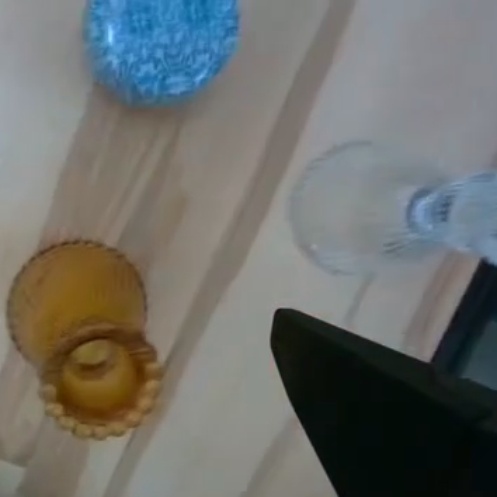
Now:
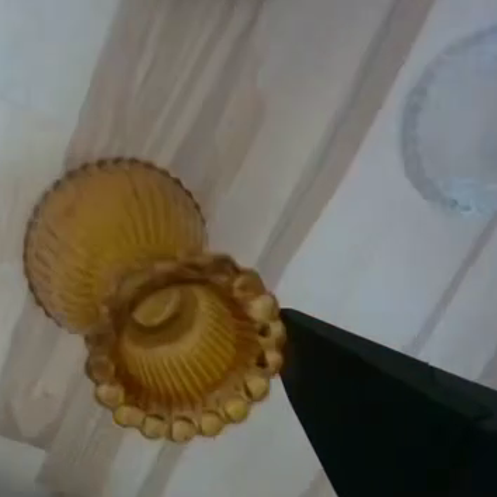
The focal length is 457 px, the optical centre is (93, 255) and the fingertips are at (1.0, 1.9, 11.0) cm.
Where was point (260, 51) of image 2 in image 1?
[180, 161]
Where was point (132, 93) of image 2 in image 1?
[87, 191]
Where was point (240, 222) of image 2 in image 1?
[171, 285]
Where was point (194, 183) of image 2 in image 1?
[135, 256]
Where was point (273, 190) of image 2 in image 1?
[193, 265]
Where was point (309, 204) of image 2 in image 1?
[222, 273]
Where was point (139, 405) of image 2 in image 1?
[74, 415]
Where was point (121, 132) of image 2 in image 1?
[79, 221]
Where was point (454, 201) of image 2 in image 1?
[335, 270]
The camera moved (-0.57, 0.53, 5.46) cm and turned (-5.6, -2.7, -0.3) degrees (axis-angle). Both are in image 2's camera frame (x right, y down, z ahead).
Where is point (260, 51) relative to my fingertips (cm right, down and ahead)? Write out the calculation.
In image 1: (180, 161)
Lens distortion: small
Without the rotation = (180, 161) rotated by (5.6, 2.7, 0.3) degrees = (206, 113)
Disparity in y = 113 - 51 = 62 px
Pixels from centre = 113 - 255 = -142 px
Depth = (focal length * move down - pixels from centre * move ahead) / disparity = (457 * 0.53 - (-142) * 5.46) / 62 = (242.21 - (-775.32)) / 62 = 1017.53 / 62 = 16.4 cm
Right of the camera ~ 6.1 cm
Down from the camera ~ -7.5 cm
From the fingertips = (right, down, depth) - fingertips = (6.1, -7.5, 16.4) - (1.0, 1.9, 11.0) = (5.1, -9.4, 5.4) cm
Between the fingers? no
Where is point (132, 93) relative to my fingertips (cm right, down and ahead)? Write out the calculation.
In image 1: (87, 191)
Lens distortion: small
Without the rotation = (87, 191) rotated by (5.6, 2.7, 0.3) degrees = (109, 145)
Disparity in y = 145 - 93 = 52 px
Pixels from centre = 145 - 255 = -110 px
Depth = (focal length * move down - pixels from centre * move ahead) / disparity = (457 * 0.53 - (-110) * 5.46) / 52 = (242.21 - (-600.6)) / 52 = 842.81 / 52 = 16.2 cm
Right of the camera = (x - centre x) * depth / focal length = (132 - 93) * 16.2 / 457 = 1.4 cm
Down from the camera = (y - centre y) * depth / focal length = (93 - 255) * 16.2 / 457 = -5.7 cm
From the fingertips = (right, down, depth) - fingertips = (1.4, -5.7, 16.2) - (1.0, 1.9, 11.0) = (0.4, -7.6, 5.2) cm
Between the fingers? no
